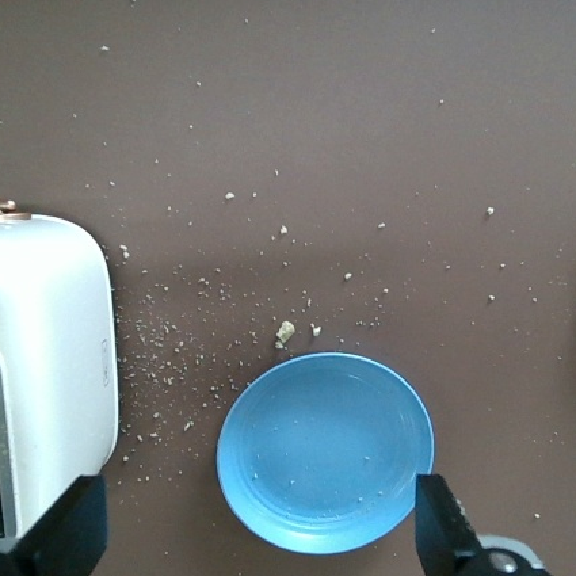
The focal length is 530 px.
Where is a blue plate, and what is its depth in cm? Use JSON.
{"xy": [325, 443], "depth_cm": 49.1}
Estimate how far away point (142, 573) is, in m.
0.507
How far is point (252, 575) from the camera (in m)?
0.517
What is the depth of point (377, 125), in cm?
44.6
